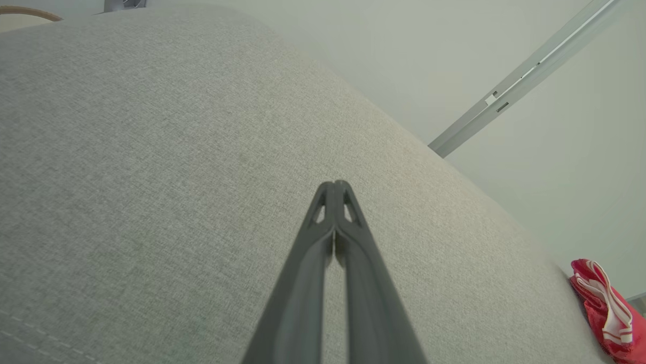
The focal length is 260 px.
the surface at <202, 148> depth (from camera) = 206 millimetres
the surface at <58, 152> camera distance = 152 millimetres
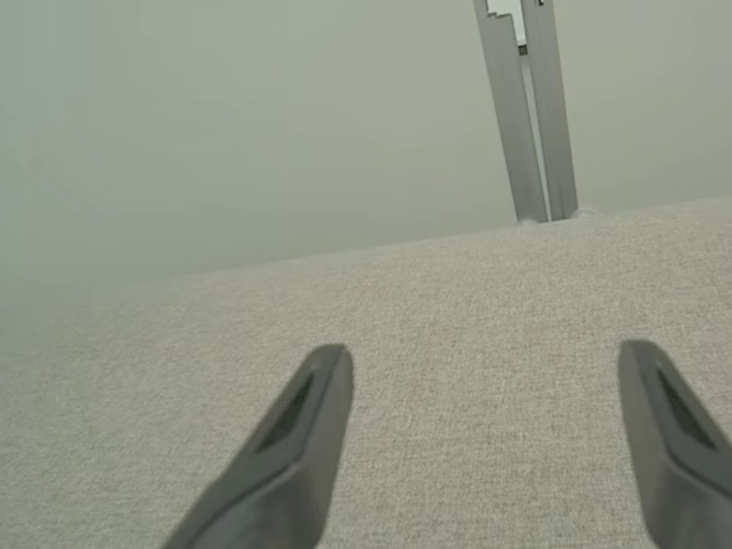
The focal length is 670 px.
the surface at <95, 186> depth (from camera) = 901 millimetres
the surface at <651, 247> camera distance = 383 millimetres
